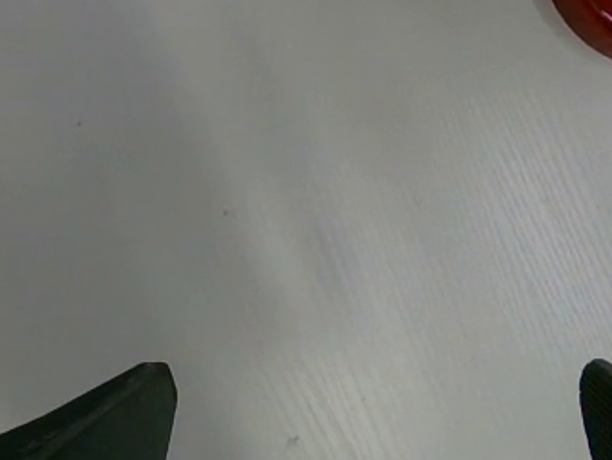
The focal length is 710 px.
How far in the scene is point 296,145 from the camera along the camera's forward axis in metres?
0.319

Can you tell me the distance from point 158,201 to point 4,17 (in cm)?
9.5

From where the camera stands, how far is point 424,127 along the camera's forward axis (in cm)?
32.5

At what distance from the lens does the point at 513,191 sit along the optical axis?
0.330m

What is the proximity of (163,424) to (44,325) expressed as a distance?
0.182 meters

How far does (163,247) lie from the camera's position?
312 mm

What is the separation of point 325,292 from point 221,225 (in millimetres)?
54

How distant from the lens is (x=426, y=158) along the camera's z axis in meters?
0.325

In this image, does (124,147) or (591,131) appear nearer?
(124,147)

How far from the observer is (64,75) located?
308 mm

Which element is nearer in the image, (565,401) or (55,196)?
(55,196)

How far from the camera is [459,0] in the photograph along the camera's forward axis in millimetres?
327

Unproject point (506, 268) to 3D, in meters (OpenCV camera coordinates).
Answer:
(0.095, 0.018, 0.329)

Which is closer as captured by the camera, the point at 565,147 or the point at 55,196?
the point at 55,196

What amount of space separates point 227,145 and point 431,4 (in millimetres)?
113

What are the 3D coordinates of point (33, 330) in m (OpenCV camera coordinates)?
(-0.115, 0.043, 0.306)

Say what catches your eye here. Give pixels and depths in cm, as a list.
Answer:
- white table (321, 216): 32.0 cm

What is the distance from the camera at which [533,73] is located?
33.1cm
